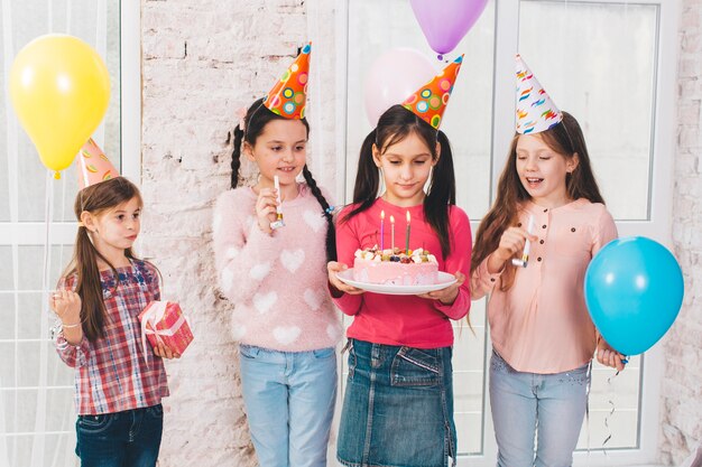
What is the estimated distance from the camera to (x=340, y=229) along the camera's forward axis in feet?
5.89

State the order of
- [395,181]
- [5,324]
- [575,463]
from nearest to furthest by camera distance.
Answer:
1. [395,181]
2. [5,324]
3. [575,463]

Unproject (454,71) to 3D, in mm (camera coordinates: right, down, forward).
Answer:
(252, -396, 1702)

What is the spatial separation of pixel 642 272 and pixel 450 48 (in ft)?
2.45

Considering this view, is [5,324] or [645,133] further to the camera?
[645,133]

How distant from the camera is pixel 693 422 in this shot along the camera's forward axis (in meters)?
2.35

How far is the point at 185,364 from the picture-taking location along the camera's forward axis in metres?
2.12

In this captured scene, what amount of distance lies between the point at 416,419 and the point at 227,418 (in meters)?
0.71

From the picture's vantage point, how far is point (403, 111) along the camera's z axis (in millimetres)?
1720

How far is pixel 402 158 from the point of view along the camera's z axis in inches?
67.1

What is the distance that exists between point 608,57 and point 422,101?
40.4 inches

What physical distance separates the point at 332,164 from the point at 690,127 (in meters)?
1.24

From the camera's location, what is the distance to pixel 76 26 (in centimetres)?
197

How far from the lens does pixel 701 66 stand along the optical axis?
2.30m

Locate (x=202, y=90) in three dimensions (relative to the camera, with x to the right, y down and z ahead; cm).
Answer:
(-44, -42, 207)

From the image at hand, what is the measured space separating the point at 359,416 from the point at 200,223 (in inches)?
30.2

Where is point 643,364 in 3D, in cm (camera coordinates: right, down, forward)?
(104, 47, 249)

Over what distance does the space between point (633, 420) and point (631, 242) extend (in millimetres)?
1154

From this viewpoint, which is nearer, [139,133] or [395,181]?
[395,181]

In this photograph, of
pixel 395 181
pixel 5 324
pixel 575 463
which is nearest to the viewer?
pixel 395 181

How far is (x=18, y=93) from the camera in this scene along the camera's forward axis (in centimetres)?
151

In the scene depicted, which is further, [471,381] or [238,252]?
[471,381]

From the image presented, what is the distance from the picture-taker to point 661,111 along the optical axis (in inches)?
94.8
